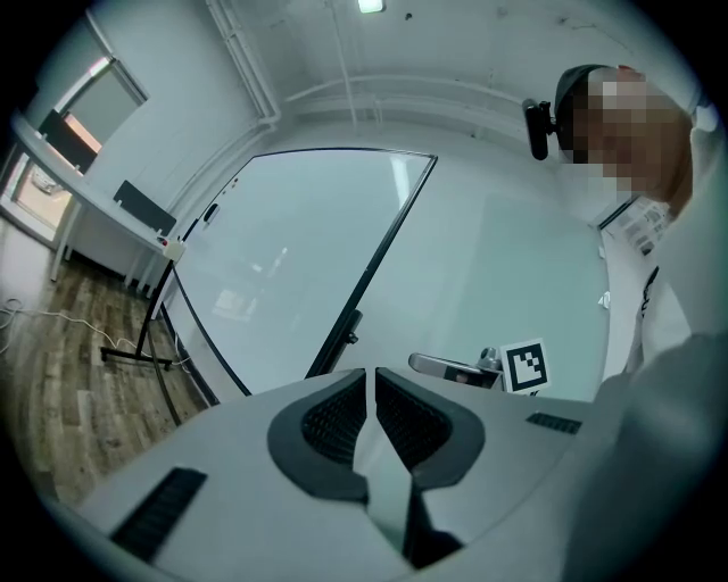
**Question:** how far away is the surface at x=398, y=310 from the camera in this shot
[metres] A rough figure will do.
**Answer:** 0.85

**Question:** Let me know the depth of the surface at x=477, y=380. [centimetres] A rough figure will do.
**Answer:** 18

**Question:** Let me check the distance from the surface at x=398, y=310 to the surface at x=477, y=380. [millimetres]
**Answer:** 670

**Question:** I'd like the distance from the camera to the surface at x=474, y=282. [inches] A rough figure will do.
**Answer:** 32

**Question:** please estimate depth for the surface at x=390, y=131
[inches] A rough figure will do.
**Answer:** 58

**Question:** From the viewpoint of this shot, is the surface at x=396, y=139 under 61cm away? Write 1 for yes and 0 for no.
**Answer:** 0

